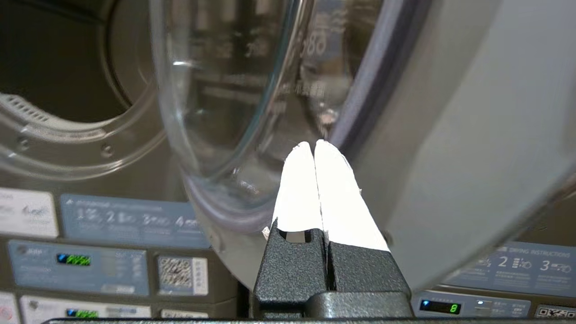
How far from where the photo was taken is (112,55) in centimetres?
111.5

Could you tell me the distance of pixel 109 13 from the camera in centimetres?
106.9

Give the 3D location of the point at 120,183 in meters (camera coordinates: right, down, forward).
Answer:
(-0.311, 0.038, 0.537)

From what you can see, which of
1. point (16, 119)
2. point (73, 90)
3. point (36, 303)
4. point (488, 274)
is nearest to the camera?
point (488, 274)

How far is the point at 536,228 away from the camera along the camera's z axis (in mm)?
471

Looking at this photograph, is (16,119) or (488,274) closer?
(488,274)

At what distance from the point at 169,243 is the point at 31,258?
29.0 cm

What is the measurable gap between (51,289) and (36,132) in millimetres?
326

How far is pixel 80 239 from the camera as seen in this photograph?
1.868 feet

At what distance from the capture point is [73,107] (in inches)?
34.65

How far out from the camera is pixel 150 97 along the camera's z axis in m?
0.521

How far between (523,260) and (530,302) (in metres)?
0.088

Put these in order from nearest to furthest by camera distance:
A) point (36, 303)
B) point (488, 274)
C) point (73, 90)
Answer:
point (488, 274)
point (36, 303)
point (73, 90)

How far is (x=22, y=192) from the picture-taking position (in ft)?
1.804

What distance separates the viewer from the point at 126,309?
0.612 metres

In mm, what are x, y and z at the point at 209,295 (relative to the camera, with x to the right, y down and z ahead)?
(-164, 277, 605)

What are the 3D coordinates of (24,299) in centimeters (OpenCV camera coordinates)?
(-56.2, 29.1, 61.8)

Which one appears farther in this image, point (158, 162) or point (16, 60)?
point (16, 60)

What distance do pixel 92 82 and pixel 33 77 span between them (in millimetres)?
317

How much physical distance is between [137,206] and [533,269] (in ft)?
2.319

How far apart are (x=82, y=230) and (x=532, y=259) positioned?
814mm

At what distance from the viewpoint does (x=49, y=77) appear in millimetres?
794

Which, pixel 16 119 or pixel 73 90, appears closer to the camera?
pixel 16 119
